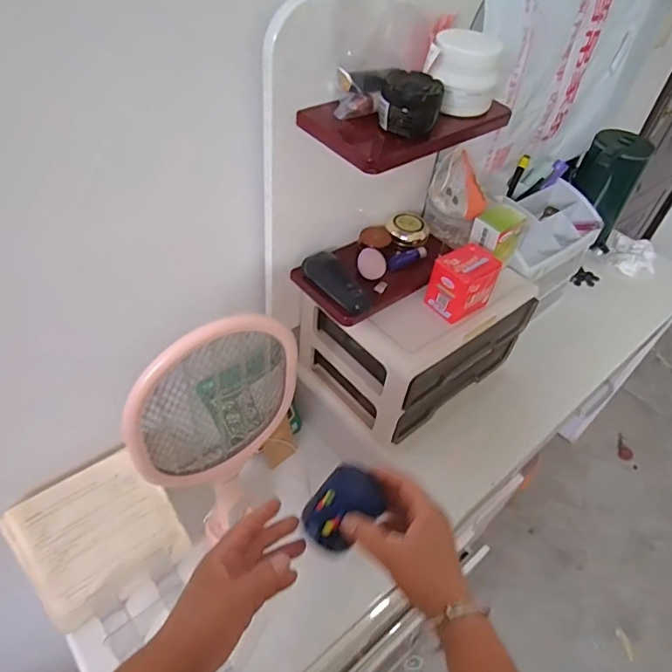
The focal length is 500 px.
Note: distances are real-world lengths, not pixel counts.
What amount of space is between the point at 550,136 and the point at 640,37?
28.7cm

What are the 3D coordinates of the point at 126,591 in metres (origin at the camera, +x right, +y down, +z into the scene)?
(-0.319, 0.388, 0.756)

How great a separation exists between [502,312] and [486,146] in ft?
0.924

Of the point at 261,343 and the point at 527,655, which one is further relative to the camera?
the point at 527,655

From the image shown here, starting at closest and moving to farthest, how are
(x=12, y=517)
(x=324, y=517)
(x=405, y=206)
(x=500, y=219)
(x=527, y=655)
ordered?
(x=324, y=517)
(x=12, y=517)
(x=500, y=219)
(x=405, y=206)
(x=527, y=655)

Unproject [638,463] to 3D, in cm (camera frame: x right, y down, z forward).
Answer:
(102.4, 43.3, 168.5)

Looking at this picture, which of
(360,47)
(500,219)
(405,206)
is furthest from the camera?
(405,206)

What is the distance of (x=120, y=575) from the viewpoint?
74.3cm

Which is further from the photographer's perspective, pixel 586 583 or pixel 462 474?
pixel 586 583

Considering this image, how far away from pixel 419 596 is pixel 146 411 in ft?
1.045

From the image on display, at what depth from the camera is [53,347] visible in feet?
2.135

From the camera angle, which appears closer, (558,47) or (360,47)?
(360,47)

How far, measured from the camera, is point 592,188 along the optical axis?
3.850 ft

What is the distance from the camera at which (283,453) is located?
957 mm

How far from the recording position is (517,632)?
4.398 feet

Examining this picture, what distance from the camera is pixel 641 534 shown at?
155.9 cm

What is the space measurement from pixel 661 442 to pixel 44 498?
1847 millimetres

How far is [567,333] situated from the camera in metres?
1.056

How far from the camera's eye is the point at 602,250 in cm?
121.9

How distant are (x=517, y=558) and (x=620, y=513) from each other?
44.4cm

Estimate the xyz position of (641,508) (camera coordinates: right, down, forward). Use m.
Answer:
(0.983, 0.554, 1.599)

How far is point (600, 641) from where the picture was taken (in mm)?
1275

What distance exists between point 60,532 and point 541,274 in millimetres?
880
